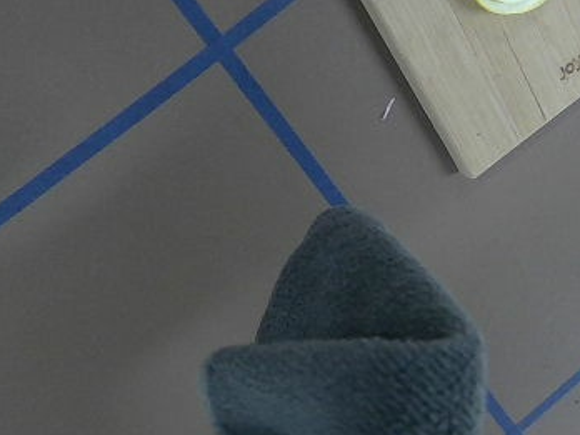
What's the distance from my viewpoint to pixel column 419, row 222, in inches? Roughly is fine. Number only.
20
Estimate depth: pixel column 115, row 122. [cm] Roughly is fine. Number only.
43
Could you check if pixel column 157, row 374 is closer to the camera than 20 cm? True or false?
false
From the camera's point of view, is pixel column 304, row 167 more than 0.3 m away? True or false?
true
